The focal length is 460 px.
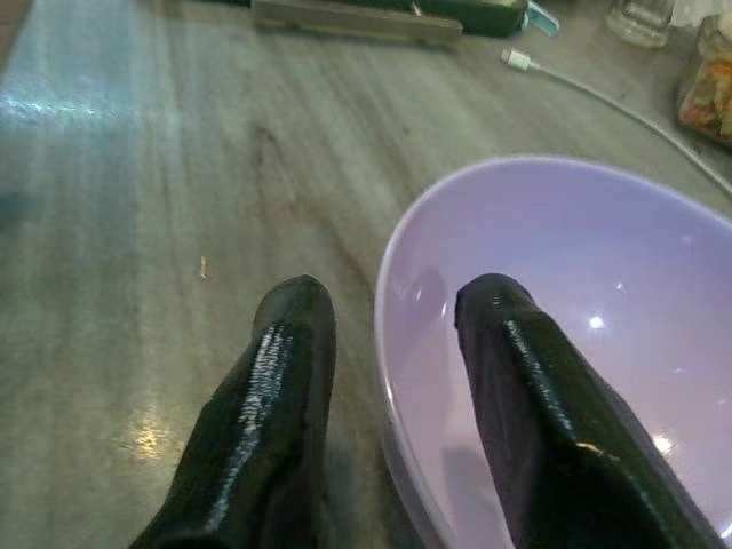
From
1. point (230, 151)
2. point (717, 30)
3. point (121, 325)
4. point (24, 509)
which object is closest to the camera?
point (24, 509)

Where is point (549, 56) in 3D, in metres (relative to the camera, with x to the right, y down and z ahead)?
(0.139, -0.156, 0.341)

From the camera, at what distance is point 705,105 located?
1.018 ft

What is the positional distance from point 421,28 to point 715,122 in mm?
208

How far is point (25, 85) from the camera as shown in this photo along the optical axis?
0.661ft

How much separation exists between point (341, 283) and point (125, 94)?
139 millimetres

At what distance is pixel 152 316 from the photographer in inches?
5.76

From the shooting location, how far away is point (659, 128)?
306 millimetres

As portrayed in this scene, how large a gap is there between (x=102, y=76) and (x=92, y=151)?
0.055m

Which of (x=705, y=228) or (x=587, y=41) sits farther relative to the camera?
(x=587, y=41)

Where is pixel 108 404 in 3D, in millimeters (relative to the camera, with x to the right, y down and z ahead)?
(-70, 38, 127)

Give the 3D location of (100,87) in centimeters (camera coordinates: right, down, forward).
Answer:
(-12.0, -8.2, 21.1)

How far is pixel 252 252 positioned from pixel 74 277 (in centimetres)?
5.7

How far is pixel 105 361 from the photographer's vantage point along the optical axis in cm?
13.4

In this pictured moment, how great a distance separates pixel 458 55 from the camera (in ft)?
1.016

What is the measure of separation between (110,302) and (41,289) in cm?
2.1

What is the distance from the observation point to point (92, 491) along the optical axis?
0.114 m

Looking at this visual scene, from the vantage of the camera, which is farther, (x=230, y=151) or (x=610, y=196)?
(x=230, y=151)

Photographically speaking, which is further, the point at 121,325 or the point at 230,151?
the point at 230,151

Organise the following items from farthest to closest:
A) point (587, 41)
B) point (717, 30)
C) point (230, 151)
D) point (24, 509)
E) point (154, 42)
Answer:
1. point (587, 41)
2. point (717, 30)
3. point (154, 42)
4. point (230, 151)
5. point (24, 509)

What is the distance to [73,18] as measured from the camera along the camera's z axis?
0.240 metres

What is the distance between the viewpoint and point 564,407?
6.1 centimetres

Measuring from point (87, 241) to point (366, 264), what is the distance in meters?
0.098
